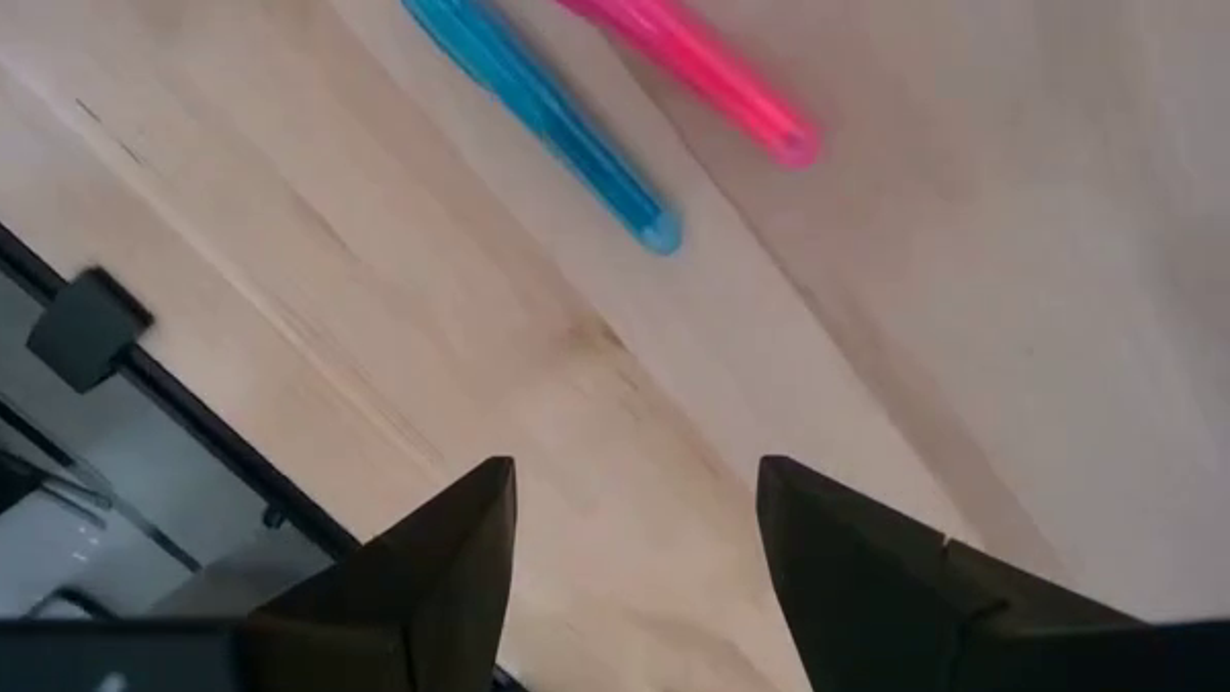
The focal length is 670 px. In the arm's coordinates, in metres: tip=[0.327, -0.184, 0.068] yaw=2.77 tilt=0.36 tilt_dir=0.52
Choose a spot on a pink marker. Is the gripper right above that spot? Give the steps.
Pink marker: at (709, 76)
Where the gripper would land: (689, 281)
Error right in the picture: about 0.000 m
Error up in the picture: about 0.049 m
Picture right, in the arm's axes = (cos(yaw), sin(yaw)) = (cos(2.77), sin(2.77)) = (-0.932, 0.363)
Picture up, in the arm's axes = (-sin(yaw), cos(yaw)) = (-0.363, -0.932)
Move = error right * picture right + error up * picture up = 0.000 * (-0.932, 0.363) + 0.049 * (-0.363, -0.932) = (-0.018, -0.046) m
Goal = tip + move = (0.327, -0.184) + (-0.018, -0.046) = (0.309, -0.230) m
Length of the move = sqrt((-0.018)^2 + (-0.046)^2) = 0.049 m
Lined up (within 0.02 m)? 0.049 >= 0.02, so no
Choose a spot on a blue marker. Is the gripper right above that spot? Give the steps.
Blue marker: at (541, 117)
Where the gripper would land: (689, 281)
Error right in the picture: about -0.035 m
Error up in the picture: about 0.039 m
Picture right, in the arm's axes = (cos(yaw), sin(yaw)) = (cos(2.77), sin(2.77)) = (-0.932, 0.363)
Picture up, in the arm's axes = (-sin(yaw), cos(yaw)) = (-0.363, -0.932)
Move = error right * picture right + error up * picture up = -0.035 * (-0.932, 0.363) + 0.039 * (-0.363, -0.932) = (0.018, -0.049) m
Goal = tip + move = (0.327, -0.184) + (0.018, -0.049) = (0.345, -0.233) m
Length of the move = sqrt(0.018^2 + (-0.049)^2) = 0.052 m
Lined up (within 0.02 m)? 0.052 >= 0.02, so no
